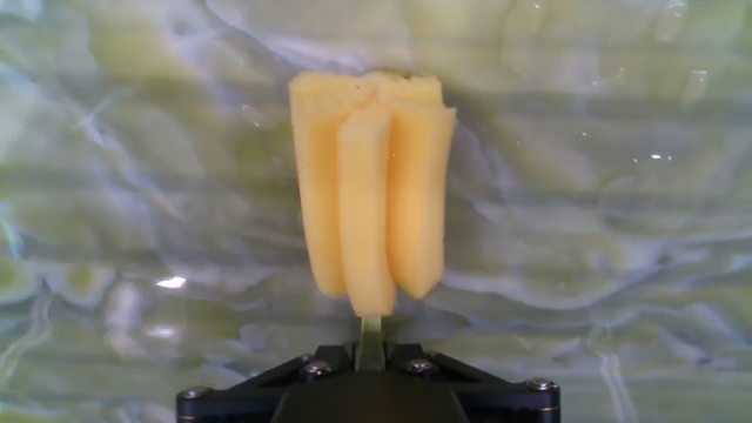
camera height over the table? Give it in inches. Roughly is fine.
6
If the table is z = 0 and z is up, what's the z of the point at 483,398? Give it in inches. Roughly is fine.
4
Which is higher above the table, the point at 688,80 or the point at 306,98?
point at 306,98
